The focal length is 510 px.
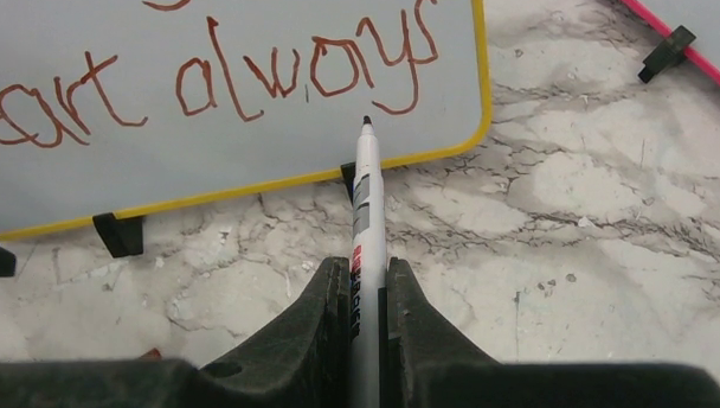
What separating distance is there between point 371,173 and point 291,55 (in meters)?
0.138

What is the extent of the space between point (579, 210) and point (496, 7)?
16.9cm

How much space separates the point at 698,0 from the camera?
31.1 cm

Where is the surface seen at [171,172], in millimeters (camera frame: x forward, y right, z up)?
(321, -115, 19)

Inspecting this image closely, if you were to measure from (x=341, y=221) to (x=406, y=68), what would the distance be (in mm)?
109

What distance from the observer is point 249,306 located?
0.328 meters

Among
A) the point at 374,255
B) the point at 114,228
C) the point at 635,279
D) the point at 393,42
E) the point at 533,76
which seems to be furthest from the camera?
the point at 533,76

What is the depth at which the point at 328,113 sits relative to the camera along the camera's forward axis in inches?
11.81

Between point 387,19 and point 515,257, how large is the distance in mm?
160

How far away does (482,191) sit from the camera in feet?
1.091

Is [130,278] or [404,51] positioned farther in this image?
[130,278]

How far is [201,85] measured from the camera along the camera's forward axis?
0.291 m

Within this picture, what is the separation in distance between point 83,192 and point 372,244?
0.828 ft

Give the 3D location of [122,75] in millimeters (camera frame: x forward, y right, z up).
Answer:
(288, -130, 70)

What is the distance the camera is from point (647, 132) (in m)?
0.330

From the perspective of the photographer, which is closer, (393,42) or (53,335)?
(393,42)

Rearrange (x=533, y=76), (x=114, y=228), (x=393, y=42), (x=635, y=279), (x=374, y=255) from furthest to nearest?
(x=533, y=76) > (x=114, y=228) > (x=635, y=279) > (x=393, y=42) > (x=374, y=255)

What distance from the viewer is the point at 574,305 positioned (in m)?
0.299

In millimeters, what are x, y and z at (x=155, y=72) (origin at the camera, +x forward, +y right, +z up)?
(287, -111, 72)

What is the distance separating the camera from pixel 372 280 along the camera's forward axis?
135mm

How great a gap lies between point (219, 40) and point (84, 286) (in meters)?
0.192

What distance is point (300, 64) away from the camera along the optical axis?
0.284 m
